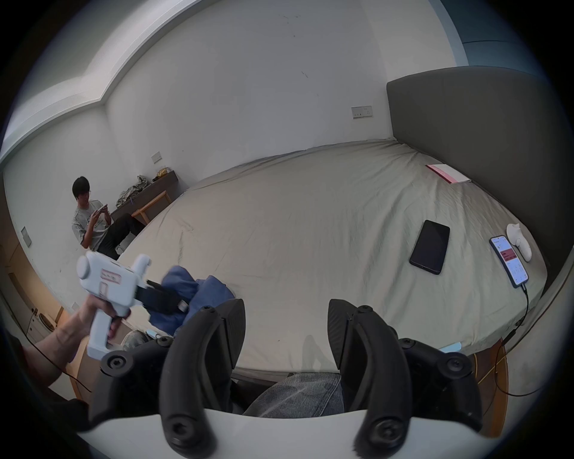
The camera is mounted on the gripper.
Between the spot at pixel [265, 217] and the spot at pixel [252, 350], how far is it in centimeters? Format: JSON Answer: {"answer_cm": 43.1}
Which would the camera see as farther away: the spot at pixel [340, 160] or the spot at pixel [265, 217]? Format: JSON Answer: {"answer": "spot at pixel [340, 160]"}
Estimate the camera's range to the spot at pixel [429, 272]. I need it in centimeters. Format: JSON Answer: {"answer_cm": 26.0}
How far does the camera sit from the spot at pixel [252, 350] in centimeters? Format: JSON Answer: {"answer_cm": 24.7}
Compute the depth of the spot at pixel [324, 233] in camera coordinates. I need it in centimeters. Format: JSON Answer: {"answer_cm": 44.0}
is the spot at pixel [335, 183] nearer to camera compared to the spot at pixel [362, 249]
Format: JSON Answer: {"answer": false}
